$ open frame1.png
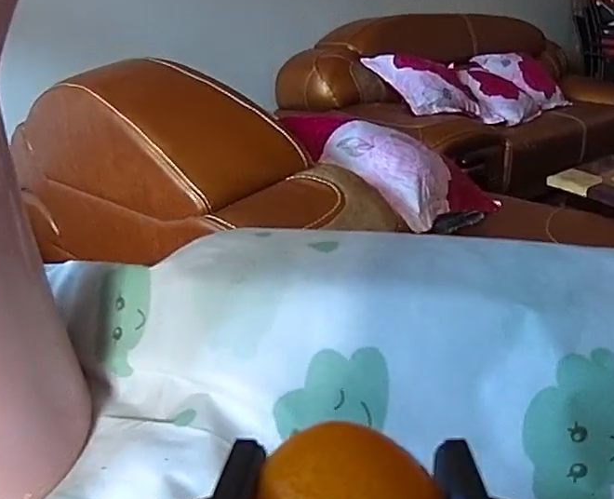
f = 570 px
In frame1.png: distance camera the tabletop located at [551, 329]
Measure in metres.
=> 0.196 m
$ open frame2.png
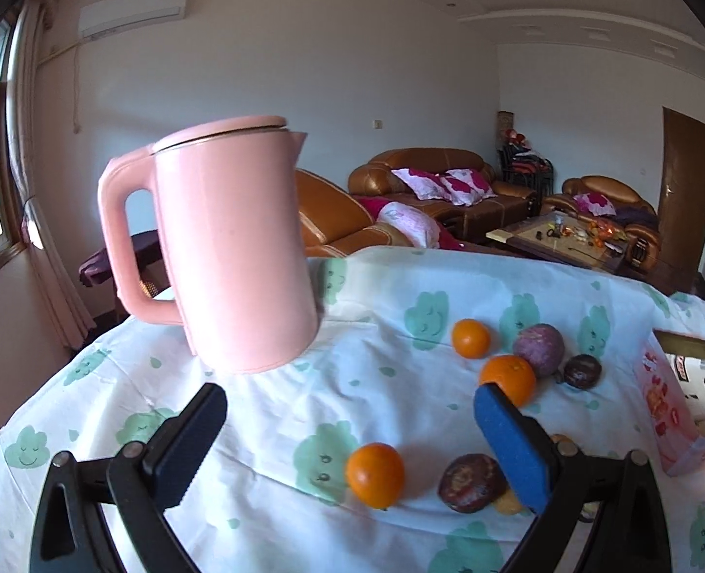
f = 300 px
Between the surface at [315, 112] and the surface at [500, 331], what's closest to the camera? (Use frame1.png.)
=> The surface at [500, 331]
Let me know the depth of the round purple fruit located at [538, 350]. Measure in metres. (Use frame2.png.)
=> 0.200 m
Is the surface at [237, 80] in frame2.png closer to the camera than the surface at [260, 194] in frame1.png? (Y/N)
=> N
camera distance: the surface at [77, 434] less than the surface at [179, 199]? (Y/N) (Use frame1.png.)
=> Y
